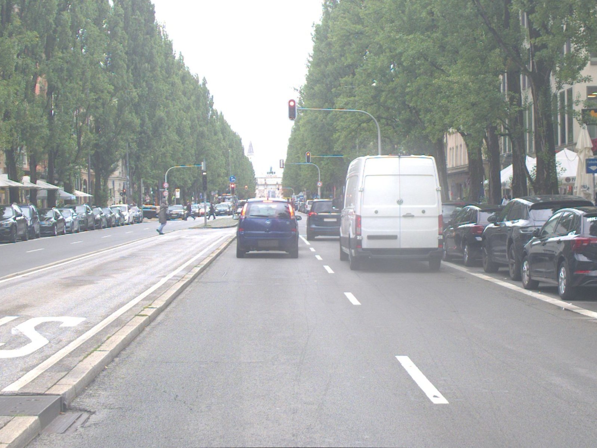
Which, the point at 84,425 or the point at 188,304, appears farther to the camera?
the point at 188,304

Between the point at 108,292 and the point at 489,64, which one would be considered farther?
the point at 489,64

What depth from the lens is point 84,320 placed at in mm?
15123

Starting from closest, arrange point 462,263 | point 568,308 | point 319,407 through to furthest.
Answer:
point 319,407 → point 568,308 → point 462,263

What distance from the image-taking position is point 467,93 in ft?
167

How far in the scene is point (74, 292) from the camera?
19480 mm

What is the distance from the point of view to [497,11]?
44.6 metres

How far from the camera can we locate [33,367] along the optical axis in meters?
10.8

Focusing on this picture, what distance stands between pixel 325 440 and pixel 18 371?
11.6ft

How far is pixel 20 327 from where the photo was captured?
14279 millimetres

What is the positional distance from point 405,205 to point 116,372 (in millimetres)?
16658

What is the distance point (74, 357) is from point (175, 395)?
193 centimetres

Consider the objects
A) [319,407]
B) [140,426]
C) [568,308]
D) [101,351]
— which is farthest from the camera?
[568,308]

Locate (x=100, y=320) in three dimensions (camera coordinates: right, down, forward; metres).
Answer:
(-2.33, 1.13, 15.04)

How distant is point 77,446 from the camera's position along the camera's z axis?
26.3ft

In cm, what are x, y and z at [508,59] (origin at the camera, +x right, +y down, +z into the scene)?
(772, -599, 4704)

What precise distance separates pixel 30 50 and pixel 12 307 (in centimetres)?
5550

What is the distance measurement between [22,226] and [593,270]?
38.5 m

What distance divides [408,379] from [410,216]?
1640cm

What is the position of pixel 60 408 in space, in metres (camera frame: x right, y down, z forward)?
(-1.66, 1.28, 8.94)

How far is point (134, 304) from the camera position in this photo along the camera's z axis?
57.4ft

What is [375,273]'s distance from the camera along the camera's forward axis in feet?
88.1

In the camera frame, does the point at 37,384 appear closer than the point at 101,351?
Yes
